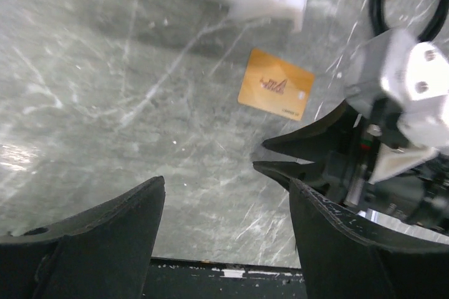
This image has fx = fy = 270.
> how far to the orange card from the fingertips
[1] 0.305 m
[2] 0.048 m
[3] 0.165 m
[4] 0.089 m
3
